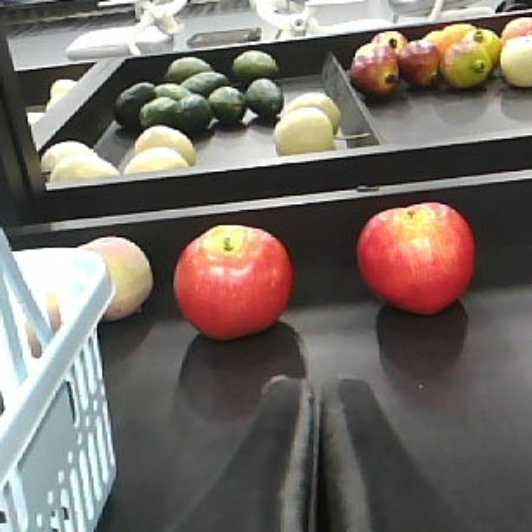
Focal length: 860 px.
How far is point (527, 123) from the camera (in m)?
1.171
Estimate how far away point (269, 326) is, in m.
0.721
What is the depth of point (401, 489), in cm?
8.7
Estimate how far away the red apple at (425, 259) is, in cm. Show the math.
True size ≈ 9.6 cm
Endpoints: (357, 259), (473, 259)
Apparent size = 473 - 357 = 116 px
Distance = focal length · true size / apparent size = 860 · 9.6 / 116 = 71.2 cm
